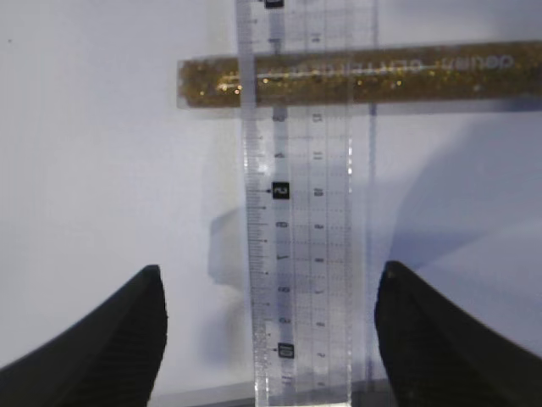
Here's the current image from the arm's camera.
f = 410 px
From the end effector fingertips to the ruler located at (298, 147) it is 1.5 inches.
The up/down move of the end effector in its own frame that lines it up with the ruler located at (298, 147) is 1.4 inches up.
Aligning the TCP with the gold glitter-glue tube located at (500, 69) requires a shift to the right.
